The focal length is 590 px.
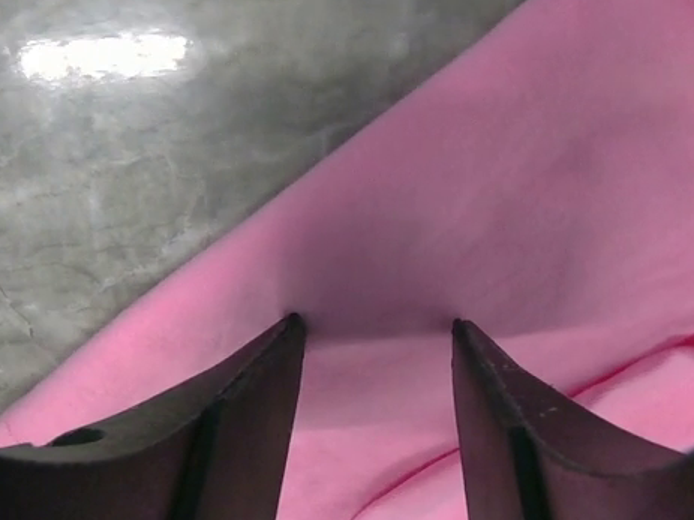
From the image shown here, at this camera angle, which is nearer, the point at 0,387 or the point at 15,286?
the point at 15,286

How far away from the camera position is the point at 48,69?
0.112 meters

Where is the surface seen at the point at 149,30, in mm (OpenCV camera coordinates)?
(-35, -41, 108)

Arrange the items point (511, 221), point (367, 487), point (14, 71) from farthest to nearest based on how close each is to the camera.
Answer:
point (367, 487), point (511, 221), point (14, 71)

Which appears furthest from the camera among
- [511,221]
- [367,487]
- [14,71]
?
[367,487]

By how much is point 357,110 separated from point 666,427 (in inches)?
5.16

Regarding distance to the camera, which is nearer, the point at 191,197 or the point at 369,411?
the point at 191,197

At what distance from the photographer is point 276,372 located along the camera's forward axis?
0.407 feet

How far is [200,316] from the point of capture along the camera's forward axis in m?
0.147

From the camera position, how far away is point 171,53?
11.0 cm

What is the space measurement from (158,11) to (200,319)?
7.2 centimetres

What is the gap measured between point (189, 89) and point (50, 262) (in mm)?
56

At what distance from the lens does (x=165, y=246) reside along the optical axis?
13.7 cm

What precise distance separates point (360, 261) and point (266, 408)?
4.1cm

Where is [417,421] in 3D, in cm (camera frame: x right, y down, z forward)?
(2.0, 4.6, 16.7)

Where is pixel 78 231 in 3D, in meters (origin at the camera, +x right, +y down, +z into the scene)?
(-0.059, -0.006, 0.134)

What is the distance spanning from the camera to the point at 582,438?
2.86 inches

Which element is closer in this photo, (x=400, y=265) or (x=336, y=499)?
(x=400, y=265)

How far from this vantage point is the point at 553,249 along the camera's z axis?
135 millimetres

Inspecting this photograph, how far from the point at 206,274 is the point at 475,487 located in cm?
7.7

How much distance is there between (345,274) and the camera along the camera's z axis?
141 millimetres

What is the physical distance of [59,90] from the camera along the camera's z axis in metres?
0.114

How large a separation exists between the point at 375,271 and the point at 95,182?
64mm
